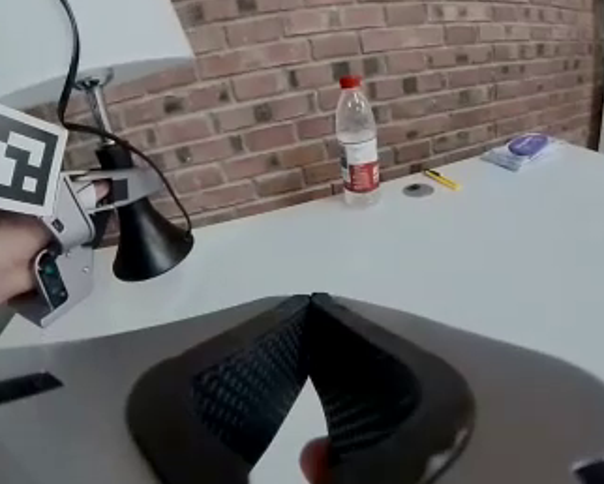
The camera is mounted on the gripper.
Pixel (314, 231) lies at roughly 459 millimeters from the camera.
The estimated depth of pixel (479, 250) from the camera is 350 millimeters.
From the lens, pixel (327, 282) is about 367 millimeters away.
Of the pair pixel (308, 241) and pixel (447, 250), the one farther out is pixel (308, 241).
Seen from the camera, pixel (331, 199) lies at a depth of 531 millimeters.
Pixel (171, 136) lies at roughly 548 millimeters from the camera.
